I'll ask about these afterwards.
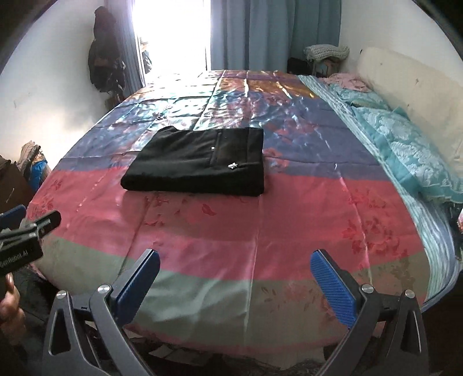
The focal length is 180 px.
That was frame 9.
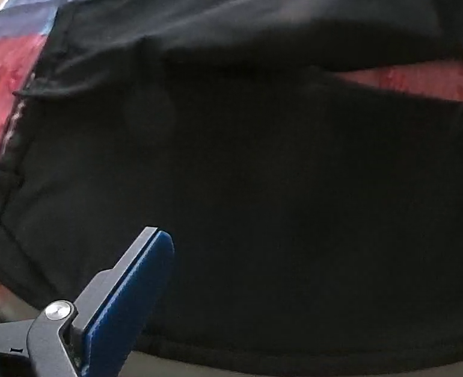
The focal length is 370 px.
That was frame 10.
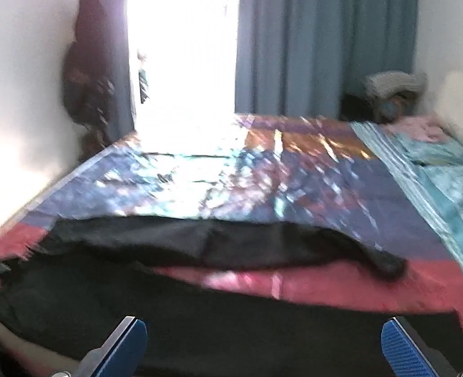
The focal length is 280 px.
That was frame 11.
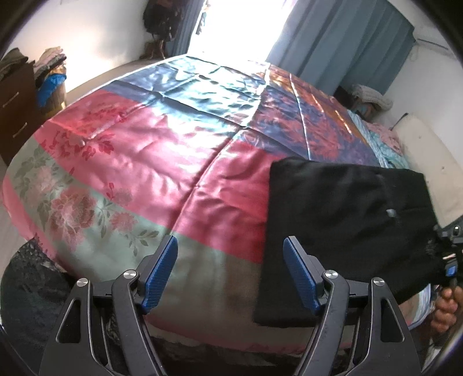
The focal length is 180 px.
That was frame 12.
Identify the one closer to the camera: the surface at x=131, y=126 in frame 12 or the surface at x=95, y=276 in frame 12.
the surface at x=95, y=276 in frame 12
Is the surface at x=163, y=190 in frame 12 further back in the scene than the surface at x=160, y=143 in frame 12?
nope
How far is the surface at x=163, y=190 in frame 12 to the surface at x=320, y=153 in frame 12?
0.459m
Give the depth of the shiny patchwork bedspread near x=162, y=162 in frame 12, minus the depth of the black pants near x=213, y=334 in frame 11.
-0.080m
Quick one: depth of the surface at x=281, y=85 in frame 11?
2.384m
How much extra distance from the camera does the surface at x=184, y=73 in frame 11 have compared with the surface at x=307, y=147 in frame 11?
1.870m
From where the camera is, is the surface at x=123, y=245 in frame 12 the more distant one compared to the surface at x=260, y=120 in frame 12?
nope
